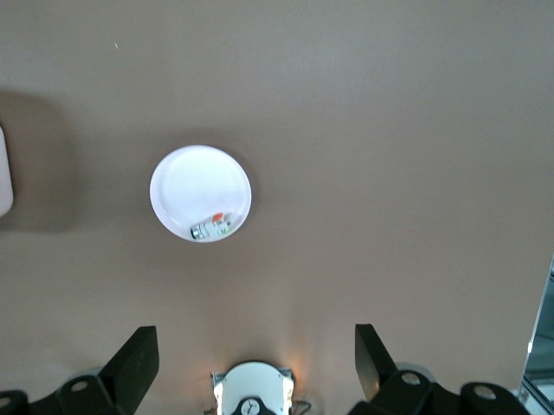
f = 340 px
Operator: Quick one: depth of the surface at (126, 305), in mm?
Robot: 706 mm from the camera.
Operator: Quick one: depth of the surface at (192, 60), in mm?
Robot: 556 mm from the camera.
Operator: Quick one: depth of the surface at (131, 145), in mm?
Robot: 598 mm from the camera.
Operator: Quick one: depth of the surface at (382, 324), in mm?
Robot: 757 mm from the camera.
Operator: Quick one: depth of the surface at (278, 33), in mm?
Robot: 549 mm from the camera.
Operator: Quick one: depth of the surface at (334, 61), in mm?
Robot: 568 mm from the camera.
